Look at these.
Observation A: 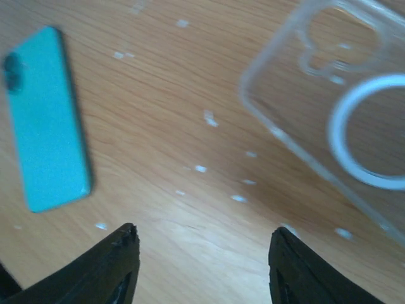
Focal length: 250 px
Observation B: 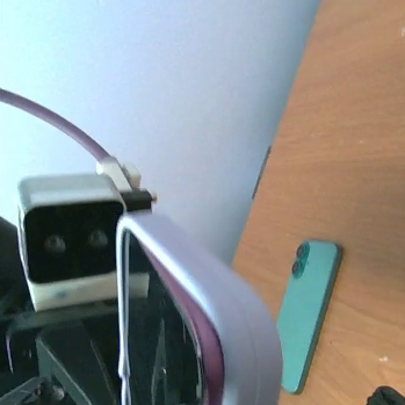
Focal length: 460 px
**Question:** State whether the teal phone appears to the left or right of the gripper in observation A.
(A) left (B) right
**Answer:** A

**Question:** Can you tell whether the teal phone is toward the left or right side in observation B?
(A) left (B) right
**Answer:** B

